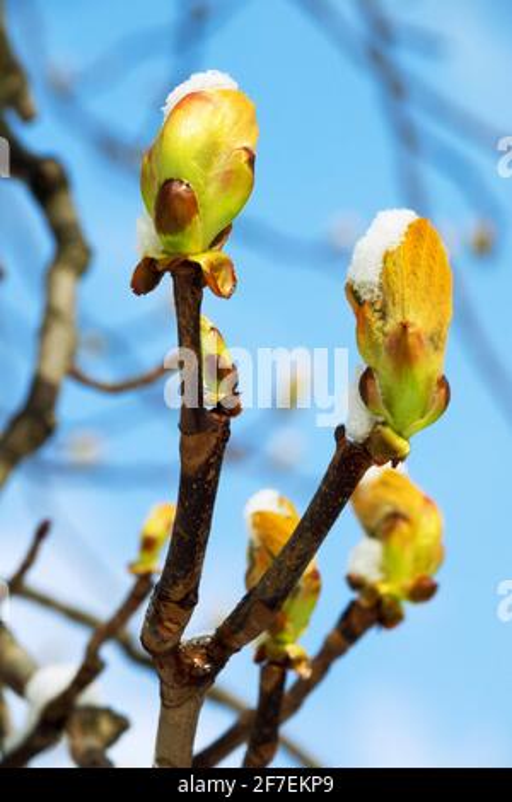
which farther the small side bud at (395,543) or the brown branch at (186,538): The small side bud.
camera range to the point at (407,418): 30.0 centimetres.
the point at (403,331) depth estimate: 29.6 centimetres.
